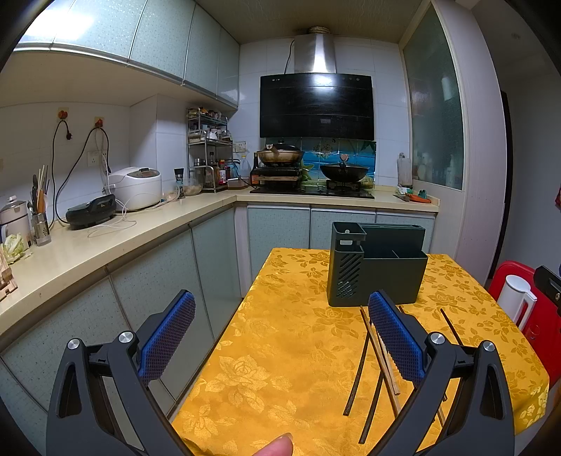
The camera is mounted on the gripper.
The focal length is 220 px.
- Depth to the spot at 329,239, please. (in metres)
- 1.19 metres
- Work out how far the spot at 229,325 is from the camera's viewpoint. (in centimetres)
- 37 centimetres
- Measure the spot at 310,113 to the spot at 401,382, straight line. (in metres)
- 1.58 metres
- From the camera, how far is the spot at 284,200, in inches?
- 46 inches
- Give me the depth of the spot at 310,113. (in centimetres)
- 138 centimetres
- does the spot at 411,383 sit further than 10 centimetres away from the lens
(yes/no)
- Yes
